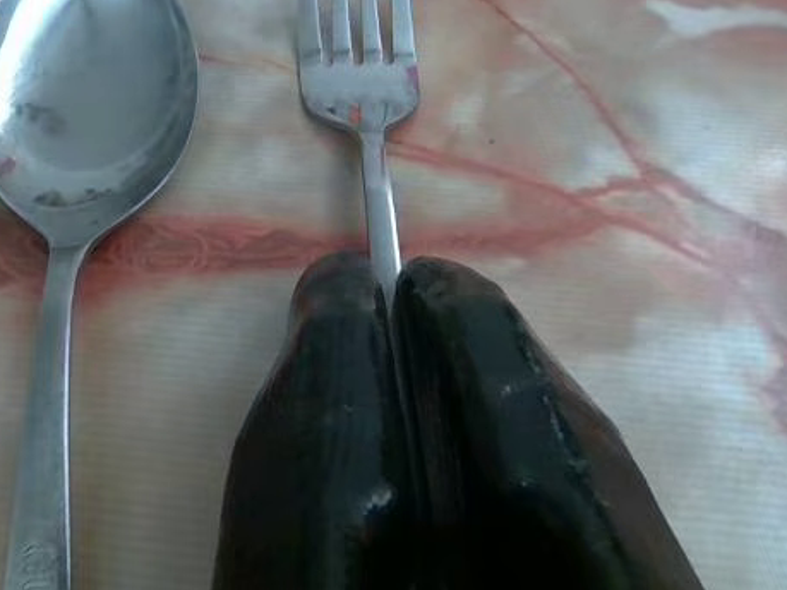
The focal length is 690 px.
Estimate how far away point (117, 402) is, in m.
0.103
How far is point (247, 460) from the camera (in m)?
0.062
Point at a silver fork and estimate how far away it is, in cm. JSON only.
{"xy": [360, 98], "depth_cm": 13.2}
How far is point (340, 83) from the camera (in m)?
0.134
